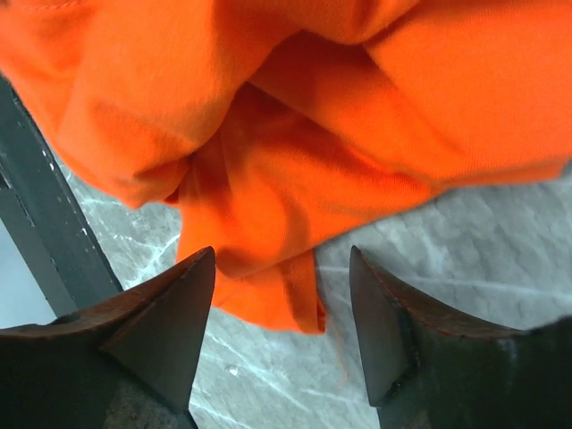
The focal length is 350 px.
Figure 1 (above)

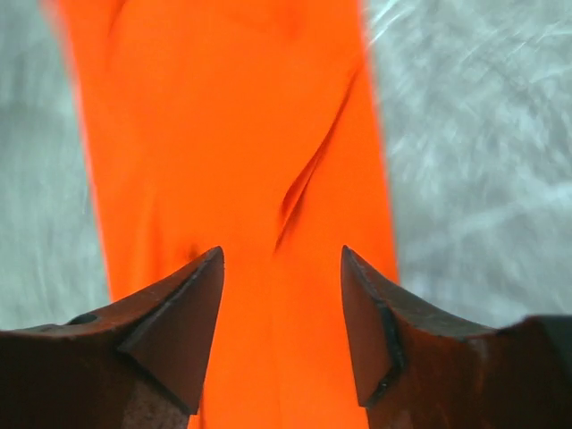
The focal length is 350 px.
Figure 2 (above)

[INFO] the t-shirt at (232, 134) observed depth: 0.262 m
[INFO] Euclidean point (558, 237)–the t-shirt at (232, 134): 0.237 m
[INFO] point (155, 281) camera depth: 0.294 m
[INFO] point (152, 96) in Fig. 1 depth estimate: 0.088 m
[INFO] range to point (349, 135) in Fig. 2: 0.245 m
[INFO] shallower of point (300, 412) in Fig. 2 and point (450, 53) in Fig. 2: point (450, 53) in Fig. 2
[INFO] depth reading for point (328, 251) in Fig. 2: 0.261 m
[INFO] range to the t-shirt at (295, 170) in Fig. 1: 0.125 m
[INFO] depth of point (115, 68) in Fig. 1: 0.090 m
